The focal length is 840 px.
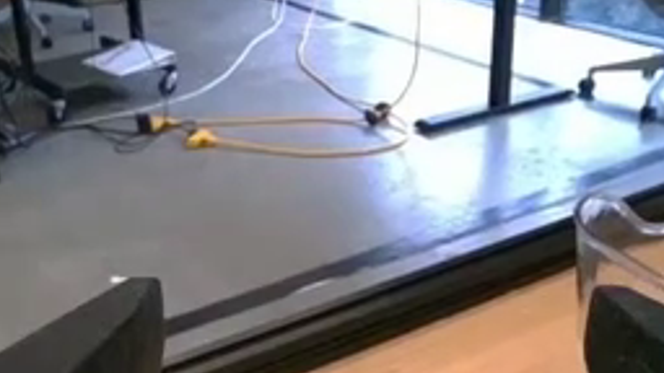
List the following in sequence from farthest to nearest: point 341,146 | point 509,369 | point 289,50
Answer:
point 289,50
point 341,146
point 509,369

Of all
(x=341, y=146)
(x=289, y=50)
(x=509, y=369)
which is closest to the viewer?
(x=509, y=369)

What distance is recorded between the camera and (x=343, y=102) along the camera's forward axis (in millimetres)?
3367

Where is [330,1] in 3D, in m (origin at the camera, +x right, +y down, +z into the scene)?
(-0.015, -1.087, 4.913)

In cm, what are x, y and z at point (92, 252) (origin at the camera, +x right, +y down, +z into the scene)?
(-65.3, 17.9, 225.2)

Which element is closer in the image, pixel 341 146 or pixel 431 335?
pixel 431 335

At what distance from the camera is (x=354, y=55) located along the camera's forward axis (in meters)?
3.947

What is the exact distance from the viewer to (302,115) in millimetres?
3208

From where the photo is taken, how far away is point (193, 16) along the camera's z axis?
470.4 centimetres

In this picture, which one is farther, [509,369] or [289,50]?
[289,50]

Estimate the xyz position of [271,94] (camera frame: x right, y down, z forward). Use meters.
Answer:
(-0.255, -0.377, 3.435)

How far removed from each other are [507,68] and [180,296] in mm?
1706

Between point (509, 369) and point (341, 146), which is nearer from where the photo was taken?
point (509, 369)

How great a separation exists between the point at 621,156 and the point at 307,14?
2.314m

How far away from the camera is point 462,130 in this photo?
10.142 ft

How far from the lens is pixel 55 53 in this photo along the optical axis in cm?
353.3

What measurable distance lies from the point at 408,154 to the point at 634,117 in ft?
3.184

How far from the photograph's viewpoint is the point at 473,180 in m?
2.694

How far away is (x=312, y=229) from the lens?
2.389 m

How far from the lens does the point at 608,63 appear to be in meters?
3.667

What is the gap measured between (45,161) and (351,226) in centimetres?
113.6

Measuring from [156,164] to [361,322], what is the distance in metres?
2.480

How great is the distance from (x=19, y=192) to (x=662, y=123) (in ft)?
7.551
